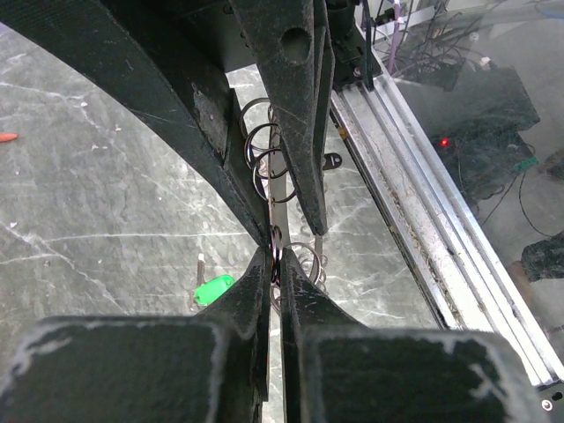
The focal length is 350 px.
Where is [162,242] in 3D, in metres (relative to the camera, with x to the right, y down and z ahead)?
(-0.149, 0.036, 0.434)

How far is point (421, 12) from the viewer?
0.52 meters

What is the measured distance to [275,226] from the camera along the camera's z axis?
150mm

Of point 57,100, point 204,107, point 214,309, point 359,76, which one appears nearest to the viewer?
point 214,309

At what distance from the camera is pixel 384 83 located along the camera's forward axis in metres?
0.47

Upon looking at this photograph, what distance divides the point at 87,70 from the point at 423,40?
531 millimetres

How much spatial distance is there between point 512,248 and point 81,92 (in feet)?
2.04

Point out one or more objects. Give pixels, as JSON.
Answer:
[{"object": "green key", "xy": [214, 289]}]

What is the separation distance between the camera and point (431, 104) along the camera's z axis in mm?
461

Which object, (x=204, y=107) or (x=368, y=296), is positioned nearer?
(x=204, y=107)

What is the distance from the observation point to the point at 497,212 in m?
0.41

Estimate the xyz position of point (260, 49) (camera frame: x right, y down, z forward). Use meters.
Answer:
(-0.005, -0.042, 0.088)

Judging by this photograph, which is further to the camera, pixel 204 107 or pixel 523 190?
pixel 523 190

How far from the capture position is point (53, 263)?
17.26 inches

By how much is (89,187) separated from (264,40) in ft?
1.50

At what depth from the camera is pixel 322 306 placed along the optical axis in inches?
3.39

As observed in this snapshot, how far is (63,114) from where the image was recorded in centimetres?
50.5

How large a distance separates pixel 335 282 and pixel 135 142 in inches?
13.03
